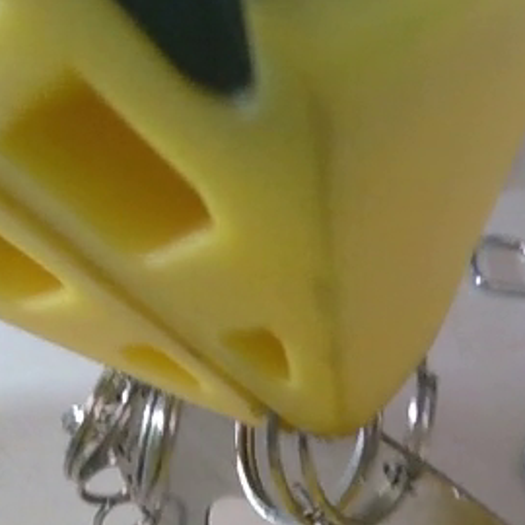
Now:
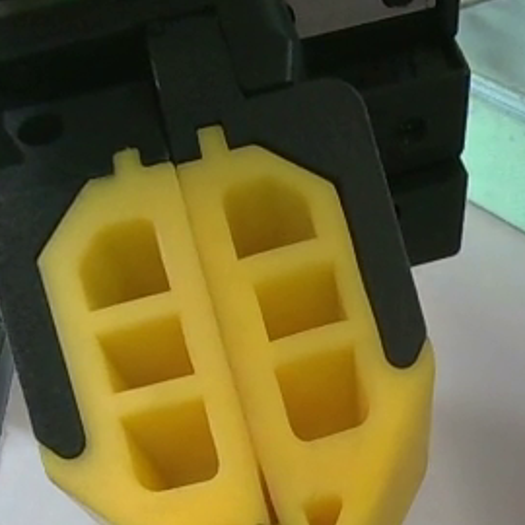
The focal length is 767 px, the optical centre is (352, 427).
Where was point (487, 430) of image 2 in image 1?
hidden
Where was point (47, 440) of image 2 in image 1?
moved
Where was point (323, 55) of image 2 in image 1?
out of view
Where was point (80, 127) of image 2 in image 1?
moved
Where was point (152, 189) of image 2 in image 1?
out of view
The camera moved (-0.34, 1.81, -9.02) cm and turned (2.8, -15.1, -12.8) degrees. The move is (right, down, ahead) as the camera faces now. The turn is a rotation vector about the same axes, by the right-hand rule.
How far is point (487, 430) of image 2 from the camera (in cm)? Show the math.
Match in image 1: hidden, so can't triangulate
Estimated depth ≈ 40.6 cm
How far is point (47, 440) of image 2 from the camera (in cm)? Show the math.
Match in image 1: it moved, so can't triangulate
Estimated depth ≈ 9.5 cm
